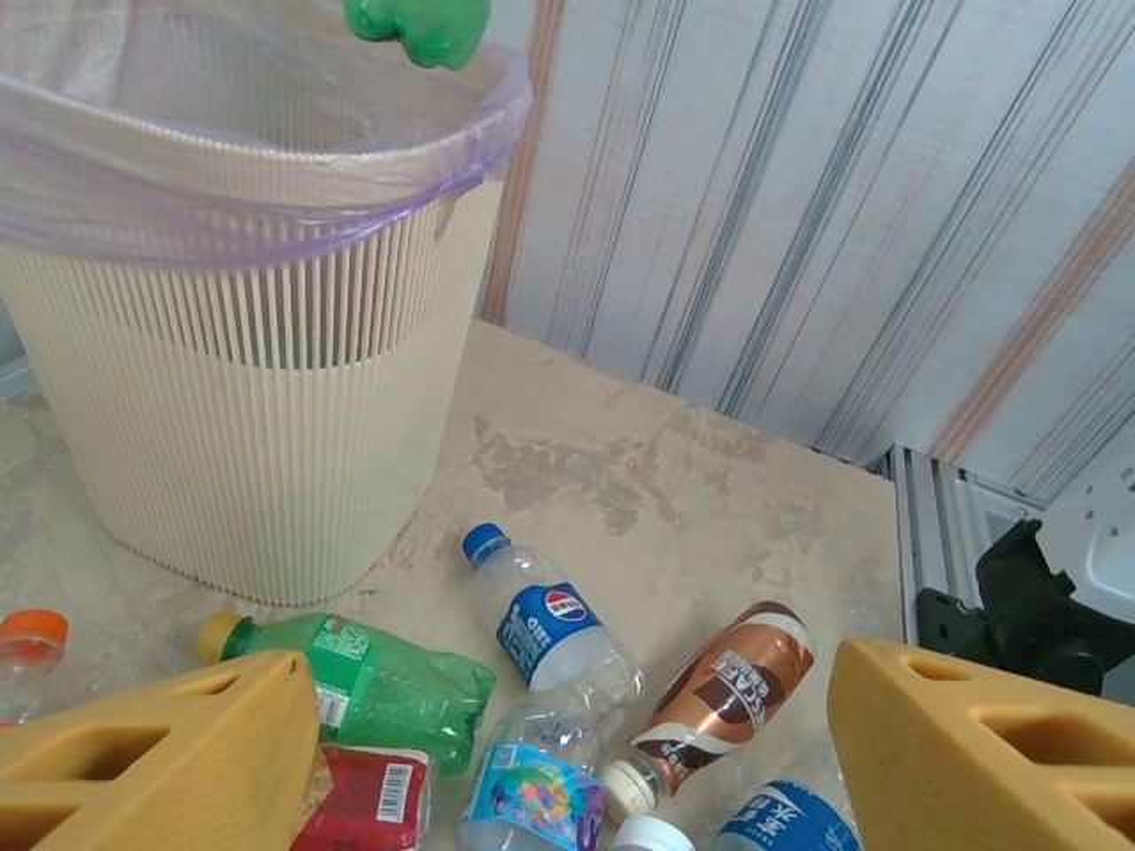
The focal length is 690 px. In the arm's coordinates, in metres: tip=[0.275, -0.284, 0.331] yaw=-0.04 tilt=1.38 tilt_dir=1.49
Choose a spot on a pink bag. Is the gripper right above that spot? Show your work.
Pink bag: pixel (268, 178)
Going straight down, the gripper lands: below the picture
Gap right in the picture ≈ -0.105 m
Gap up in the picture ≈ 0.195 m
Picture right, in the arm's axes = (cos(yaw), sin(yaw)) = (cos(-0.04), sin(-0.04)) = (0.999, -0.040)
Picture up, in the arm's axes = (-sin(yaw), cos(yaw)) = (0.040, 0.999)
Move = gap right × picture right + gap up × picture up = -0.105 × (0.999, -0.040) + 0.195 × (0.040, 0.999) = (-0.097, 0.199) m
Target = tip + move = (0.275, -0.284) + (-0.097, 0.199) = (0.178, -0.085) m
Length of the move = √((-0.097)² + 0.199²) = 0.221 m
Lined up (within 0.02 m)? 0.221 ≥ 0.02, so no
